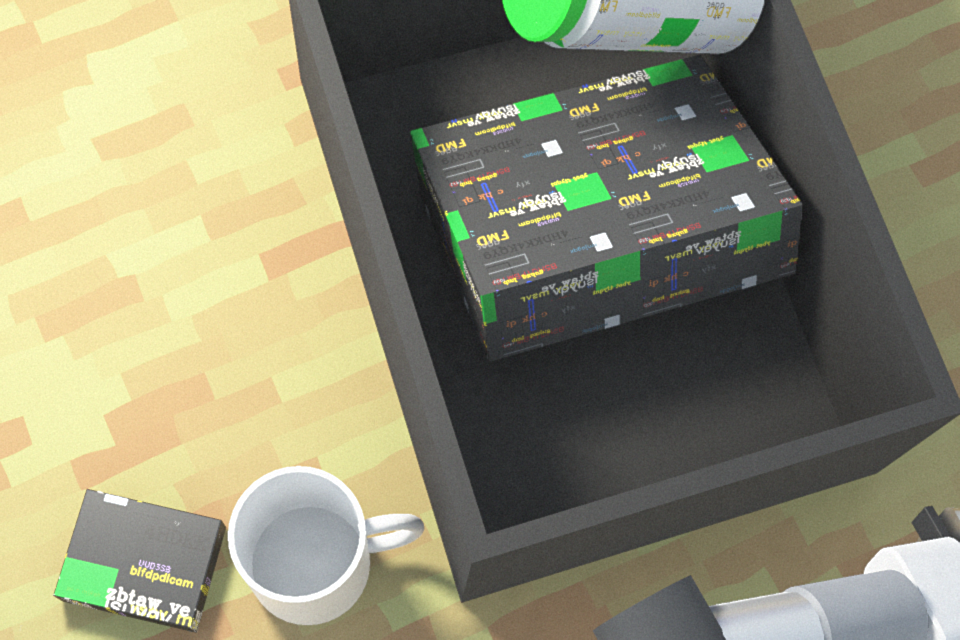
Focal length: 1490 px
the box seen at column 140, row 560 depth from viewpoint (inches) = 38
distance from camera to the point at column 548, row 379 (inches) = 41
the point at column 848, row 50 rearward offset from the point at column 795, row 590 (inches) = 16
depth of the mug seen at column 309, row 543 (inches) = 39
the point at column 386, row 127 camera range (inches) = 43
